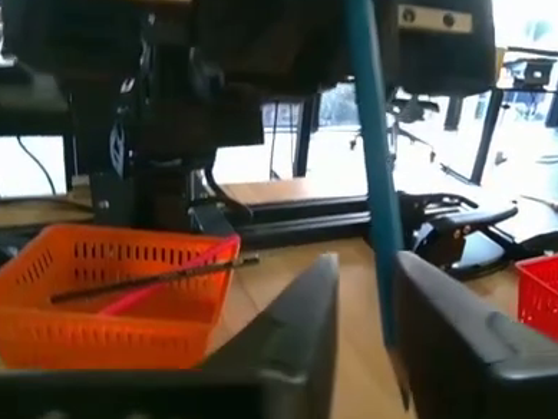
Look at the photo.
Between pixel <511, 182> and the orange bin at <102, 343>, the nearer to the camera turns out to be the orange bin at <102, 343>.
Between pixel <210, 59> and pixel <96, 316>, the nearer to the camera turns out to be pixel <210, 59>.
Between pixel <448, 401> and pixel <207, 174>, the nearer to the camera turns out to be pixel <448, 401>.
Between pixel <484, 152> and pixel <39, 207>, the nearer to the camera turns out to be pixel <39, 207>.
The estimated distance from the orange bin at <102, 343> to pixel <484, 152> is 330cm.
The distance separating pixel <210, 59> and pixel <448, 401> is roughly 14cm.
